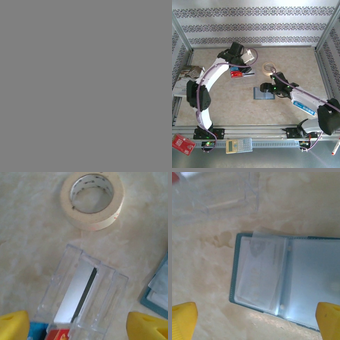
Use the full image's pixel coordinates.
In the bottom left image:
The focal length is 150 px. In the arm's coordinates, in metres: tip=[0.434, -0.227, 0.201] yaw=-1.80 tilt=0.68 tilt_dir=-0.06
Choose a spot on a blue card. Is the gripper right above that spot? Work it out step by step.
Blue card: pixel (34, 339)
Spot straight below the gripper: (91, 304)
Gap right in the picture: about -0.069 m
Gap up in the picture: about -0.039 m
Picture right, in the arm's axes = (cos(yaw), sin(yaw)) = (cos(-1.80), sin(-1.80)) = (-0.227, -0.974)
Picture up, in the arm's axes = (-sin(yaw), cos(yaw)) = (0.974, -0.227)
Move = gap right * picture right + gap up * picture up = -0.069 * (-0.227, -0.974) + (-0.039) * (0.974, -0.227) = (-0.022, 0.076) m
Target = tip + move = (0.434, -0.227) + (-0.022, 0.076) = (0.412, -0.151) m
Distance to move = sqrt((-0.022)^2 + 0.076^2) = 0.079 m
Lined up (within 0.02 m)? 0.079 >= 0.02, so no
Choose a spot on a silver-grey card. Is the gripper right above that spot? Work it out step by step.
Silver-grey card: pixel (75, 293)
Spot straight below the gripper: (91, 304)
Gap right in the picture: about -0.016 m
Gap up in the picture: about 0.018 m
Picture right, in the arm's axes = (cos(yaw), sin(yaw)) = (cos(-1.80), sin(-1.80)) = (-0.227, -0.974)
Picture up, in the arm's axes = (-sin(yaw), cos(yaw)) = (0.974, -0.227)
Move = gap right * picture right + gap up * picture up = -0.016 * (-0.227, -0.974) + 0.018 * (0.974, -0.227) = (0.021, 0.011) m
Target = tip + move = (0.434, -0.227) + (0.021, 0.011) = (0.455, -0.216) m
Distance to move = sqrt(0.021^2 + 0.011^2) = 0.024 m
Lined up (within 0.02 m)? 0.024 >= 0.02, so no
